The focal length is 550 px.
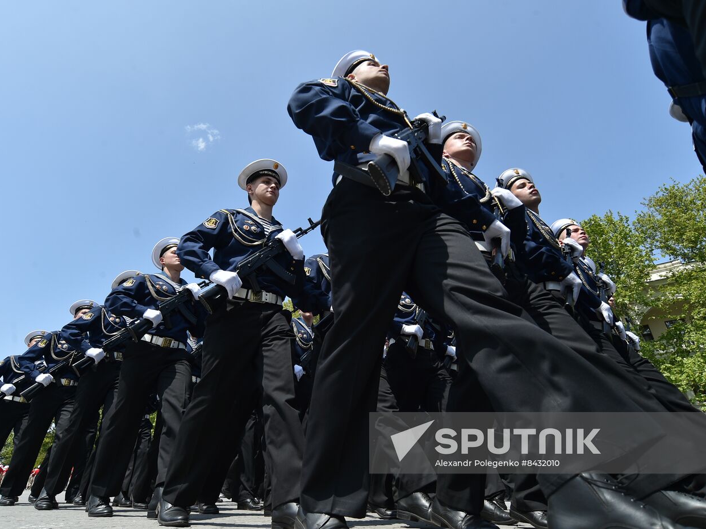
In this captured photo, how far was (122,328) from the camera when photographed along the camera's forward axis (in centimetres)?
736

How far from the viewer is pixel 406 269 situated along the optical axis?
2.37 meters

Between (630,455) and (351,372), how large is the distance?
1.13m

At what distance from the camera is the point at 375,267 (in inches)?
93.5

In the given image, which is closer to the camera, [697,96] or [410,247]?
[697,96]

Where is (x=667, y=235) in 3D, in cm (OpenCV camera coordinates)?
(1536, -143, 2703)

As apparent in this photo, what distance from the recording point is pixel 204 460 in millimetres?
3862

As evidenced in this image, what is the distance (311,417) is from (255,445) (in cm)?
611

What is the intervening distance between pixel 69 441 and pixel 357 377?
239 inches

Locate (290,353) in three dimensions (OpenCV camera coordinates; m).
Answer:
(-0.43, 0.61, 3.76)

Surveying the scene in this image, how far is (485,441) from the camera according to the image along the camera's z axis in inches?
102

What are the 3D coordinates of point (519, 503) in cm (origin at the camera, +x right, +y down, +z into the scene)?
(91, 130, 298)

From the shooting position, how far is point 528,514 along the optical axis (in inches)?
125

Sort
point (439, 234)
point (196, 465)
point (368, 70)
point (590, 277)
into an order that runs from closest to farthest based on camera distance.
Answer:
point (439, 234) < point (368, 70) < point (196, 465) < point (590, 277)

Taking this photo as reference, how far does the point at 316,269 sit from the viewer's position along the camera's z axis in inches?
259

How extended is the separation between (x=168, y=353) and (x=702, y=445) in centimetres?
478

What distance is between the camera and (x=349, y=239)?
8.10ft

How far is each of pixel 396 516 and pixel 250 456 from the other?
135 inches

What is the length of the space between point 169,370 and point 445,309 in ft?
13.1

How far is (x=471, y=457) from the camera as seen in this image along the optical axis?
2629 millimetres

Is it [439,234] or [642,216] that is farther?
[642,216]

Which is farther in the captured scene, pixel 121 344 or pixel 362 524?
pixel 121 344

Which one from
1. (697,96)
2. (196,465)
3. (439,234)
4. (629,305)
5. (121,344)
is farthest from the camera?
(629,305)
